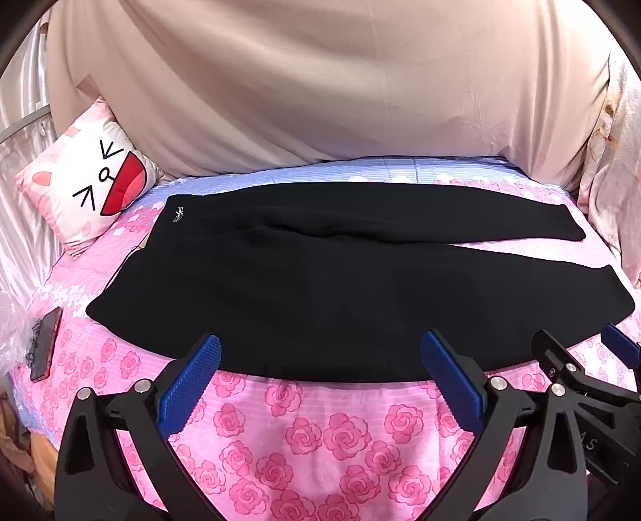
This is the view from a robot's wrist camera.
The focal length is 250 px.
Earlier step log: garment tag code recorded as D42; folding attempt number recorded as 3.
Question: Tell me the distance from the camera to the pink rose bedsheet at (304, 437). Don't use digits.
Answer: Sixteen centimetres

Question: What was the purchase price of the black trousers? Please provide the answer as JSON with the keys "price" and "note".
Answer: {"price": null, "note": "The purchase price cannot be determined from the photo."}

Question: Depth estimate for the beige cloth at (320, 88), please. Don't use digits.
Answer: Thirty-six centimetres

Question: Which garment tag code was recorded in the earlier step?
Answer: The garment tag code recorded in the earlier step was D42.

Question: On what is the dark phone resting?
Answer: The dark phone is resting on the bed, near its left edge.

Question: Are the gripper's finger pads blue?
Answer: Yes, the gripper's finger pads are blue.

